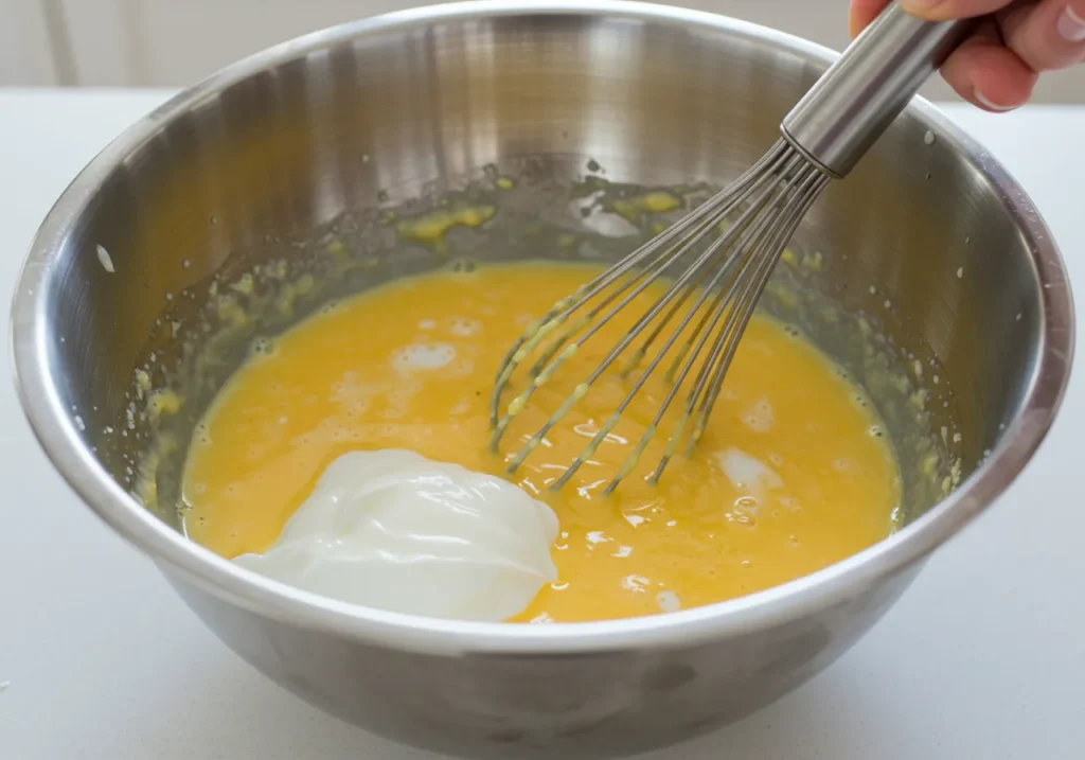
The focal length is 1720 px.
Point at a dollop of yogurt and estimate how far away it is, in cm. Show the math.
Location: (415, 538)
Edges: (235, 558), (548, 547)
Size in pixels = √((548 - 235)² + (558 - 547)²) = 313 px
Actual size ≈ 7.0 cm
Distance = focal length · actual size / size in pixels = 1720 · 7.0 / 313 = 38.5 cm
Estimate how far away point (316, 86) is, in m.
0.44
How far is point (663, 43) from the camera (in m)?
0.45
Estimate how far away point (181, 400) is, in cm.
43.3
